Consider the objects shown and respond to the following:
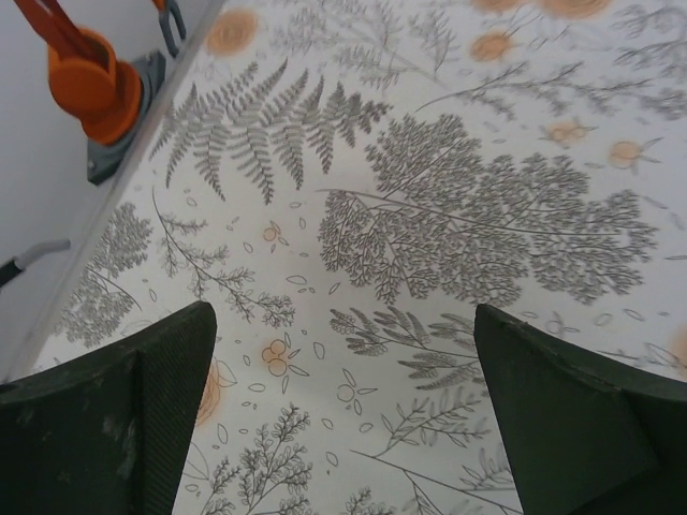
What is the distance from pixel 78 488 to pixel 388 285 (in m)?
0.155

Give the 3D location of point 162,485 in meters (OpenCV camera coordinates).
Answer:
(-0.046, 0.059, 0.108)

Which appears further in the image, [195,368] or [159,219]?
[159,219]

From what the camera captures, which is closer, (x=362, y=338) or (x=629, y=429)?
(x=629, y=429)

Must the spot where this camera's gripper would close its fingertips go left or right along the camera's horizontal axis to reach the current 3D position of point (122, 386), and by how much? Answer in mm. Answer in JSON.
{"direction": "left", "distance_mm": 48}

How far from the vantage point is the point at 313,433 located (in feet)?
0.648

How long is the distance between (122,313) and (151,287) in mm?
23

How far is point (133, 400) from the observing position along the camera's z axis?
0.093 meters

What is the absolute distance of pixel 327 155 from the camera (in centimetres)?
24.3

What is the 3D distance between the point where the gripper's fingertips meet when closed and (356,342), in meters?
0.061

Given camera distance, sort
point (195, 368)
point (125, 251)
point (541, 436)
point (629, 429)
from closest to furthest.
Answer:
point (629, 429), point (541, 436), point (195, 368), point (125, 251)

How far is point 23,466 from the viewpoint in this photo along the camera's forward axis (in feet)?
0.207

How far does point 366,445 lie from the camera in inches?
7.48

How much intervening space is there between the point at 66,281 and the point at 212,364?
0.431ft

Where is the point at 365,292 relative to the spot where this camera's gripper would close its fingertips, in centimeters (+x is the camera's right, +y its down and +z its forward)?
(1.2, -0.2, 6.3)

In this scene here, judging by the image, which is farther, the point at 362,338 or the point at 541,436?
the point at 362,338

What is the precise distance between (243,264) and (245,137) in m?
0.084

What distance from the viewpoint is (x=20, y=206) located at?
11.26 inches

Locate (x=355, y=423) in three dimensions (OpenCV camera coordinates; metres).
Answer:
(0.008, 0.076, 0.194)

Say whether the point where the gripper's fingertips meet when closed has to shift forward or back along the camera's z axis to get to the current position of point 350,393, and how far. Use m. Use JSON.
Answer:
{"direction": "forward", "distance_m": 0.050}

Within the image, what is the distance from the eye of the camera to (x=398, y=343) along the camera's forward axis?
0.656 ft

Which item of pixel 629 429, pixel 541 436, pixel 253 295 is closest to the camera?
pixel 629 429

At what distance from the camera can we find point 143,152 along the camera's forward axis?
0.282 metres

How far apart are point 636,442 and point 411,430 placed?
0.132 m

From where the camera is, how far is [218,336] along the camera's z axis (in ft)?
0.740

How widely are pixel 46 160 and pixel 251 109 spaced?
0.505ft

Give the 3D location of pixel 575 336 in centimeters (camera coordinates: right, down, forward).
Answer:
(10.3, 3.4, 18.2)
